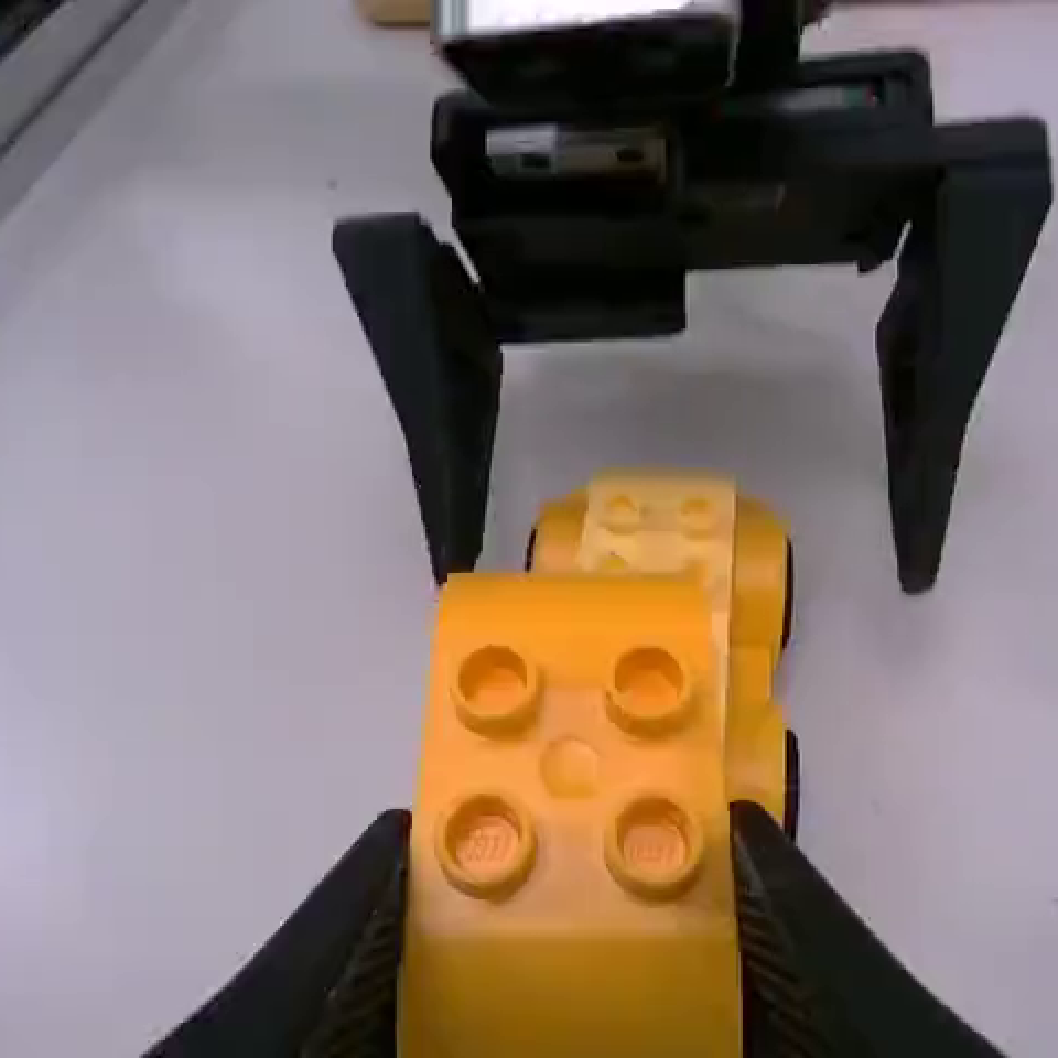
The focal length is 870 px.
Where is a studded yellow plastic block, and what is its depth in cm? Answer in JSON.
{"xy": [567, 920], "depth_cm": 8.1}
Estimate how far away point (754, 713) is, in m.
0.166
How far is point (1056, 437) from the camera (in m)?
0.239
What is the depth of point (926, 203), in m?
0.167
